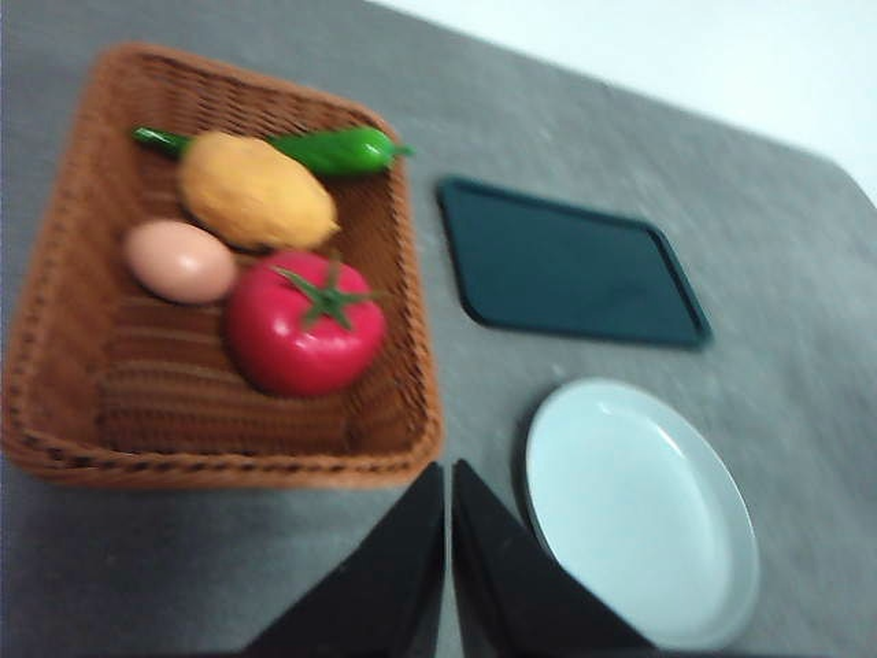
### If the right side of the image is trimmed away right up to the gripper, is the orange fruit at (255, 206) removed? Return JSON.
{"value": "no"}

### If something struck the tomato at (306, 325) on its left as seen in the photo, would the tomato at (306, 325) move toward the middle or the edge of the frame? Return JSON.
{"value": "the middle"}

